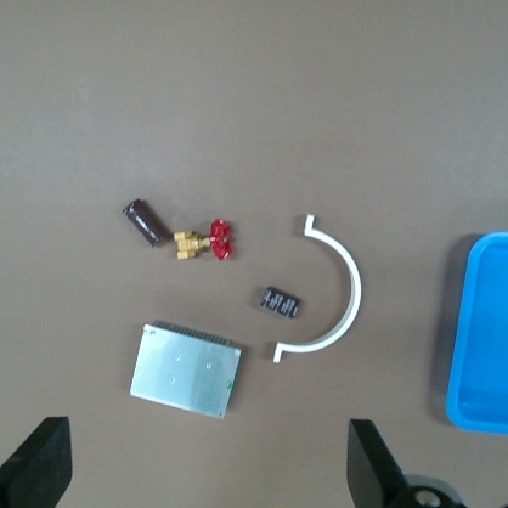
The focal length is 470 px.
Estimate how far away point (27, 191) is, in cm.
63.3
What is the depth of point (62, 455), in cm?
14.7
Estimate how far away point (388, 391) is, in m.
0.645
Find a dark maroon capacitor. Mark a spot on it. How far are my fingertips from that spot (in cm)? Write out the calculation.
Where the fingertips would meet: at (208, 444), depth ≈ 16.4 cm
Dark maroon capacitor: at (139, 212), depth ≈ 60.7 cm
Ahead = object depth - fingertip depth = 60.7 - 16.4 = 44.3 cm
Right of the fingertips ≈ -11.7 cm
Down from the fingertips ≈ -13.2 cm
Total distance = √(ahead² + right² + down²) = √(44.3² + (-11.7)² + (-13.2)²) = 47.7 cm
